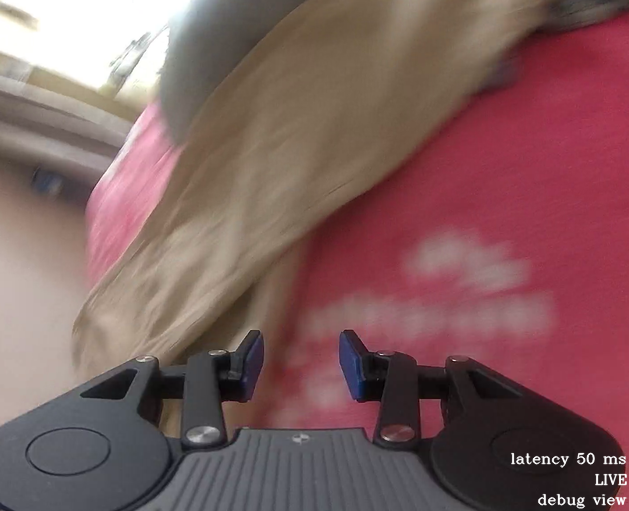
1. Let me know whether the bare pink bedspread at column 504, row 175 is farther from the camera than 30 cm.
Nope.
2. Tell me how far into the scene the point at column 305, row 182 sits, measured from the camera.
23.4 cm.
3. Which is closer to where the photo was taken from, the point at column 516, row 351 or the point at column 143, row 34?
The point at column 516, row 351.
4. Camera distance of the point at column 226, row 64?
25.9 cm.
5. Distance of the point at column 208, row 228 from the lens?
30.4 cm.
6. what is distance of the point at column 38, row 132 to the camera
108.9 cm.
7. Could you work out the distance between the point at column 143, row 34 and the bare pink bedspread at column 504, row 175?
216.9 cm.
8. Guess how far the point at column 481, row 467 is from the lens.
4.5 cm.
